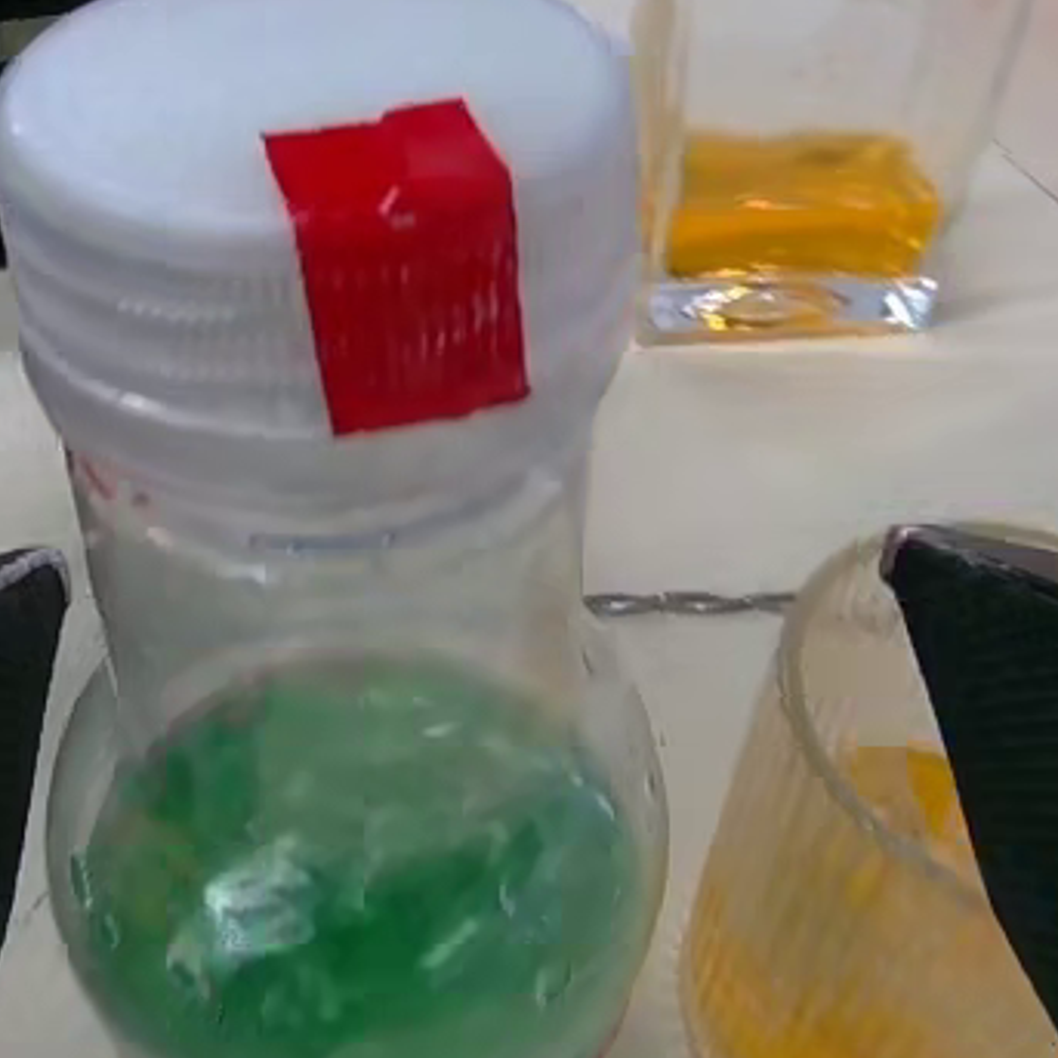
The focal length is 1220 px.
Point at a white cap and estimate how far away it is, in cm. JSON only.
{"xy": [168, 337], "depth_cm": 6.4}
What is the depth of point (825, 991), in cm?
17.5
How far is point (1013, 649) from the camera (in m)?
0.084
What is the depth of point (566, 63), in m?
0.069
